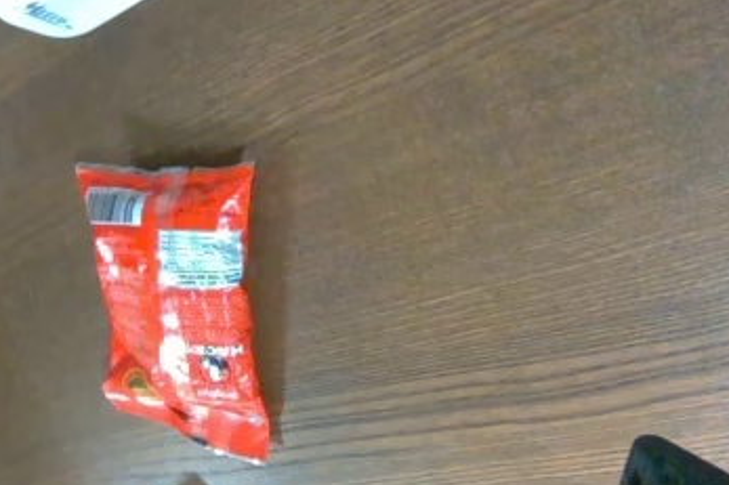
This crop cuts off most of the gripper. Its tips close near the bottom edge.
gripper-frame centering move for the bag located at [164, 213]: Left 6.8 cm, down 7.4 cm.
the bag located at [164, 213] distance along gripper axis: 25.3 cm.
